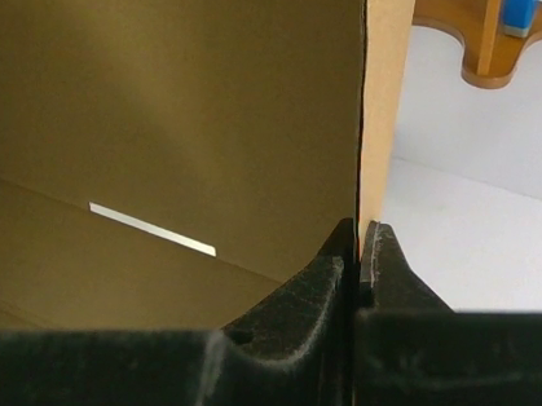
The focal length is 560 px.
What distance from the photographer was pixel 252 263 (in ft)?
0.704

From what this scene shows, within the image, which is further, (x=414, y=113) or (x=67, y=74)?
(x=414, y=113)

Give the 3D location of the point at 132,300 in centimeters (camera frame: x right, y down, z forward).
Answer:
(-5.6, 4.0, 25.5)

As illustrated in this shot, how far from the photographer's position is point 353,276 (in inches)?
4.19

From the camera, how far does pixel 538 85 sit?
1.939 feet

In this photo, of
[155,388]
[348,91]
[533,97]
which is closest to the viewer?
[155,388]

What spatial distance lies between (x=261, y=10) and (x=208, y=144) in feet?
0.175

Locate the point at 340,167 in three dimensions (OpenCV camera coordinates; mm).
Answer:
(23, -12, 180)

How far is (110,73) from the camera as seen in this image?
21.4 cm

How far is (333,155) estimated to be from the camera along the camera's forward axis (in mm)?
180

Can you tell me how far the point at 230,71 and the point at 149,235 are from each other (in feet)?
0.270

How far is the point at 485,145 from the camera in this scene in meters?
0.699

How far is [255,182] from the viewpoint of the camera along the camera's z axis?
7.93 inches

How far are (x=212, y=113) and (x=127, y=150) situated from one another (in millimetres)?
45

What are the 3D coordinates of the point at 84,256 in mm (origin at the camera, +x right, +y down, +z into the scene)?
(-76, 22, 260)

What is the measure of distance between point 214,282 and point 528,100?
52.3 cm

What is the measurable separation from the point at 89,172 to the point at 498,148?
58.1 centimetres

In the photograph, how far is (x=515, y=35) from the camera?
0.438 metres

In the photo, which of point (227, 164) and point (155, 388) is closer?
point (155, 388)

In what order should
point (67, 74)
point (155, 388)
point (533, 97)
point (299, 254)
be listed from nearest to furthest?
point (155, 388), point (299, 254), point (67, 74), point (533, 97)

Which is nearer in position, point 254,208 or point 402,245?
point 254,208

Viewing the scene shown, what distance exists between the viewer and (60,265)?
0.883 feet

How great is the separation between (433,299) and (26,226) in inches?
8.84
